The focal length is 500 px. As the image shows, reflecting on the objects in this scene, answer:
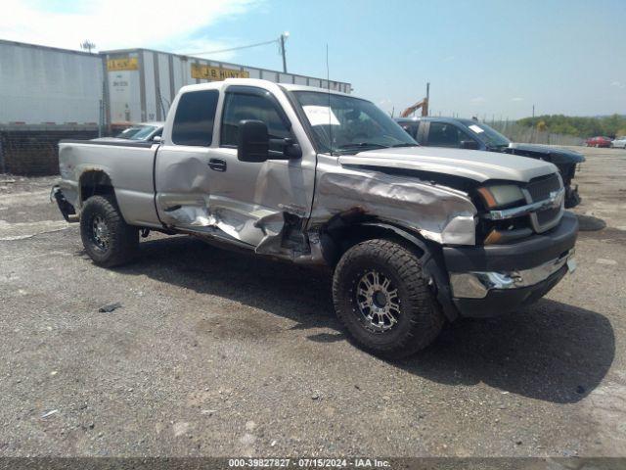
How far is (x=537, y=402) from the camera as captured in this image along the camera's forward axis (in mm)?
3123

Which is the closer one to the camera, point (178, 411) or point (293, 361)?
point (178, 411)

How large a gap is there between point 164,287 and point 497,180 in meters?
3.51

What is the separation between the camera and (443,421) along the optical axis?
2926 millimetres

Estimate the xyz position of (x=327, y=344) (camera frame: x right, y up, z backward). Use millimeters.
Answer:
(110, -850, -3902)

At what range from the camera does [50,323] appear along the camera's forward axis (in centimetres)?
425

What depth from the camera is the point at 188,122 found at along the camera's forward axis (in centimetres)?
495

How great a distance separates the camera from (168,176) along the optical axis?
4.96m

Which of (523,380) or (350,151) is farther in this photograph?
(350,151)

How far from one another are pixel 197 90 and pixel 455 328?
3.33 m

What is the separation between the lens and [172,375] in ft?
11.2

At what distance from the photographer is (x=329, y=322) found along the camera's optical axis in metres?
4.34

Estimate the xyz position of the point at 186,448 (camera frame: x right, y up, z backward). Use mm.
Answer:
(-676, -1141, -2674)

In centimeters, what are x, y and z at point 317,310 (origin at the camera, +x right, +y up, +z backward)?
(4, -70, -460)

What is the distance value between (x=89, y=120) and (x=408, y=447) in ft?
55.5

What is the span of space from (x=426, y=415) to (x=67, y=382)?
2.33 m

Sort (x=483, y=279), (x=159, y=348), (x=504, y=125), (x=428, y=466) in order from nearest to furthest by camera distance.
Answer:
(x=428, y=466)
(x=483, y=279)
(x=159, y=348)
(x=504, y=125)

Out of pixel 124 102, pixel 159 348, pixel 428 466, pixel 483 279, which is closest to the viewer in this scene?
pixel 428 466

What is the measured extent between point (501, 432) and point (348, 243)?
173 cm

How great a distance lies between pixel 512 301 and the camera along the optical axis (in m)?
3.19

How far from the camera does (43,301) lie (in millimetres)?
4770

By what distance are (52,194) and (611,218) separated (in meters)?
8.92

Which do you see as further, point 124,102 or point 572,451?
point 124,102
